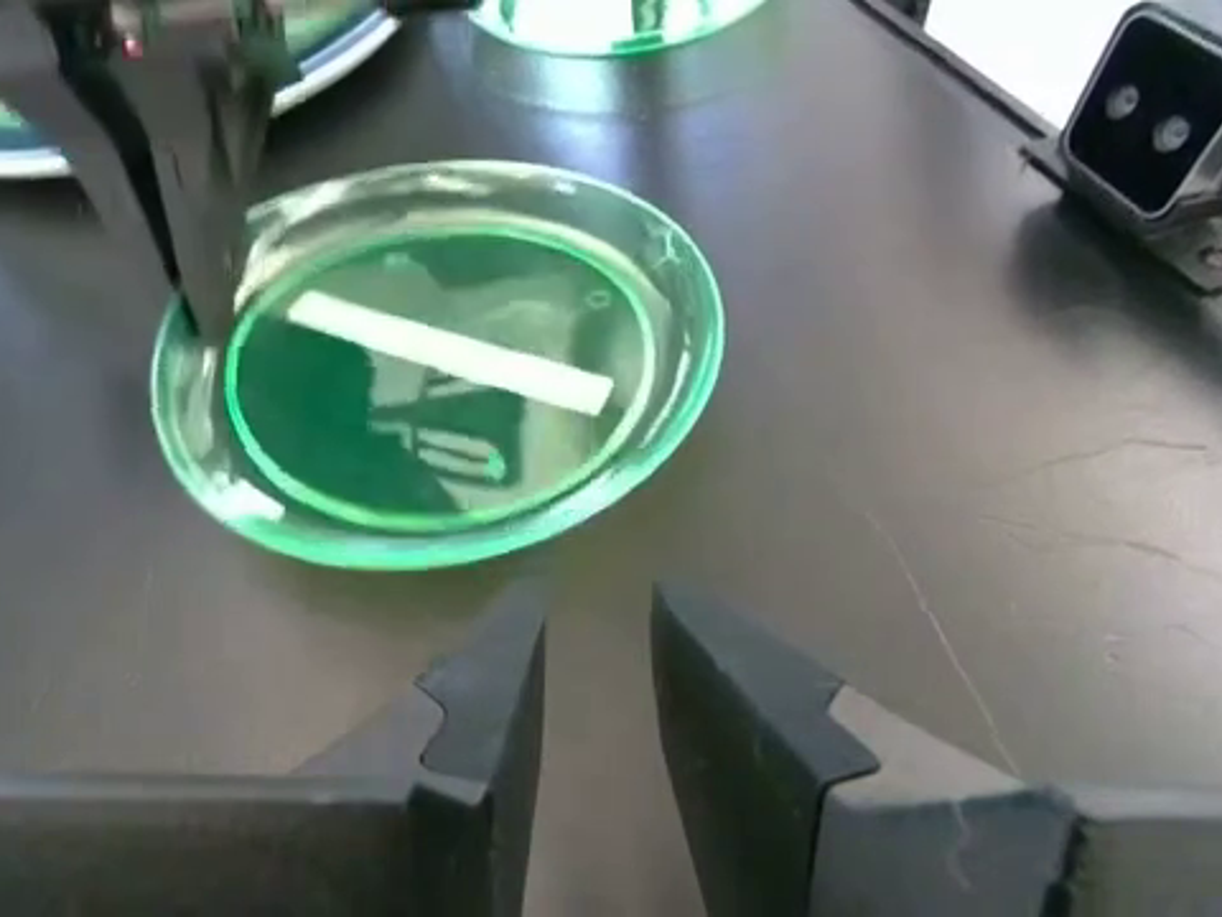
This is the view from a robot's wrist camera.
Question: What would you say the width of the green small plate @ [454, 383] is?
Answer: Approximately 15.2 centimeters.

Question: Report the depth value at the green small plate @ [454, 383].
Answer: Estimated at 23.2 centimeters.

